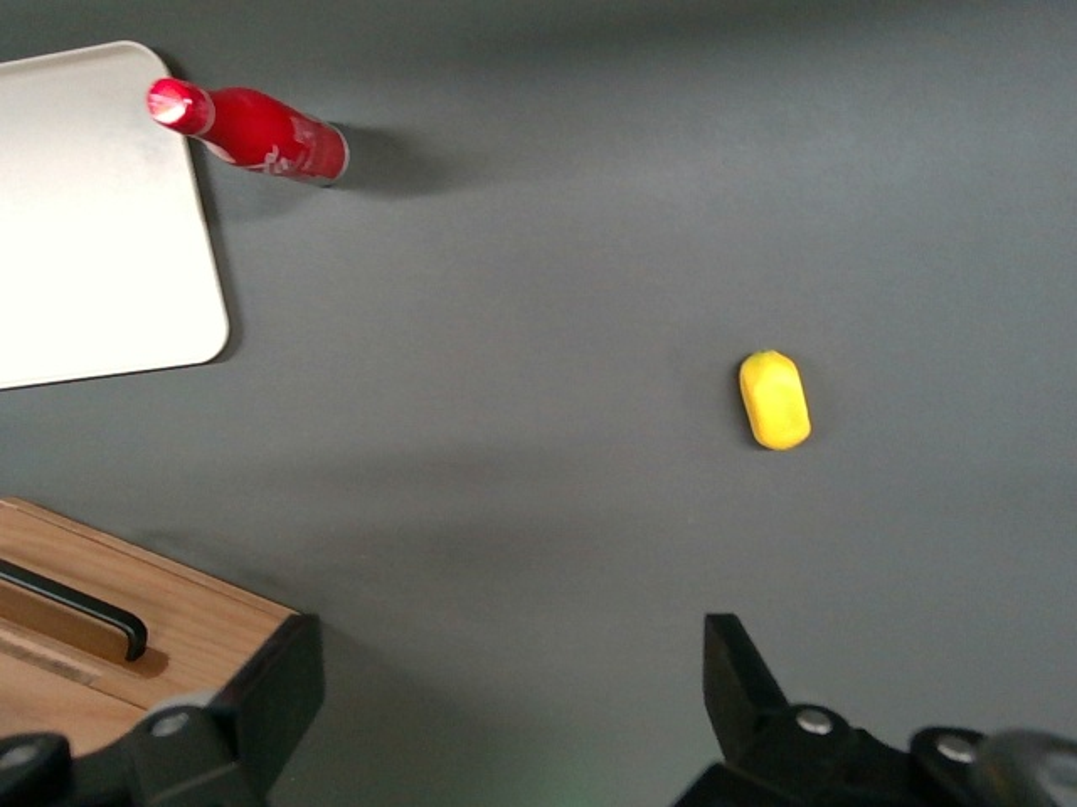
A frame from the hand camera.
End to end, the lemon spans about 3.3 inches.
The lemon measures 1.9 inches across.
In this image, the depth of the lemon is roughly 19.8 inches.
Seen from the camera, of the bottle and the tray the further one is the tray.
